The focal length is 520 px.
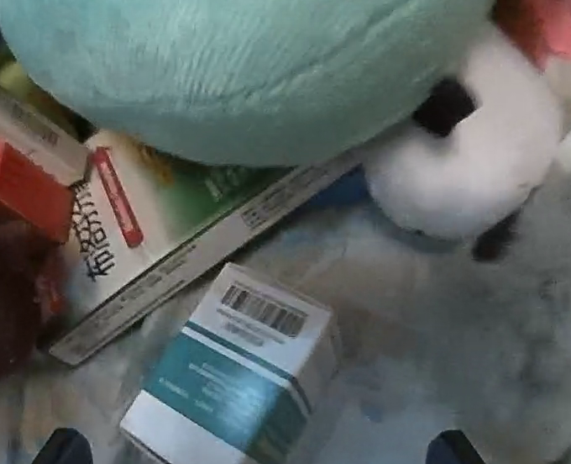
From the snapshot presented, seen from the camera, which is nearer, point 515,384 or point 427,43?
point 427,43

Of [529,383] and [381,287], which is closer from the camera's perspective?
[529,383]

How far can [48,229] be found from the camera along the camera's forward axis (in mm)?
177

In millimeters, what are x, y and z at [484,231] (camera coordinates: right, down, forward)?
(57, -1, 141)

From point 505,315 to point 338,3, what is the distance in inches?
3.47

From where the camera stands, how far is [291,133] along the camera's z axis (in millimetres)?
100

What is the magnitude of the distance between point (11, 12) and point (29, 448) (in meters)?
0.15

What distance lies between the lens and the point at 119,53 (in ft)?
0.30

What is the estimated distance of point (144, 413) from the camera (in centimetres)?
13.3

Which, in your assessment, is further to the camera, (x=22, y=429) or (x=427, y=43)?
(x=22, y=429)

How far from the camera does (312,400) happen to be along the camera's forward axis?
0.15 meters

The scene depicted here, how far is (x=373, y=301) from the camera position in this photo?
178 millimetres

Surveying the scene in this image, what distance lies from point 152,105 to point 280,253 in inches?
4.17

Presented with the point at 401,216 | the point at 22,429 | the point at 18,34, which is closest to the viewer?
the point at 18,34

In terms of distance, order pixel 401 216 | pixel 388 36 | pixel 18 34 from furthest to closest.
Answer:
pixel 401 216 → pixel 18 34 → pixel 388 36

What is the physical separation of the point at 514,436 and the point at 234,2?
125 millimetres

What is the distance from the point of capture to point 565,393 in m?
0.11

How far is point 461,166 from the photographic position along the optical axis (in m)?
0.13

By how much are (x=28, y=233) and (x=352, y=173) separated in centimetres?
11.8

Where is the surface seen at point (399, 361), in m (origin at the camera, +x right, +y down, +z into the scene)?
(0.038, 0.042, 0.164)

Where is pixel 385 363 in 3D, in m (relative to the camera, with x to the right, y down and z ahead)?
(0.033, 0.043, 0.165)

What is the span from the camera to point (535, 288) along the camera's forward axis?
0.12 m
